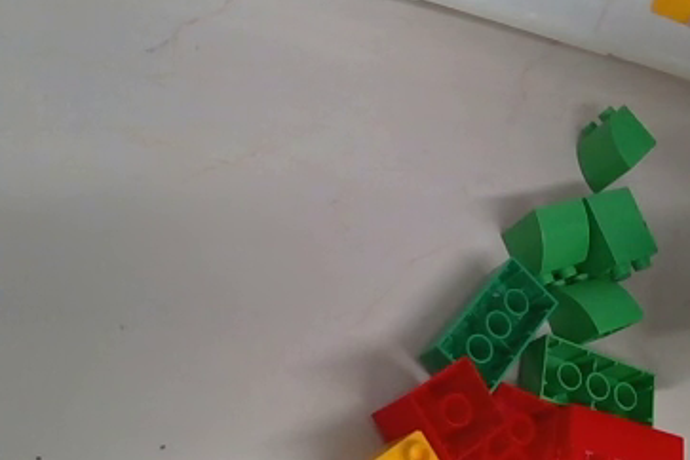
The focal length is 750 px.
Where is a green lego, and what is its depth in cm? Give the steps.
Position in the image: (498, 322)
Edges: (465, 308), (518, 355)
Size in pixels = sqrt((518 - 465)**2 + (355 - 308)**2) = 71 px
Real size ~ 3.1 cm
Depth = focal length * real size / size in pixels = 750 * 3.1 / 71 = 32.7 cm
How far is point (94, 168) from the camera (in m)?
0.299
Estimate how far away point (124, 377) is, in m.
0.276
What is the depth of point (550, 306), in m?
0.344
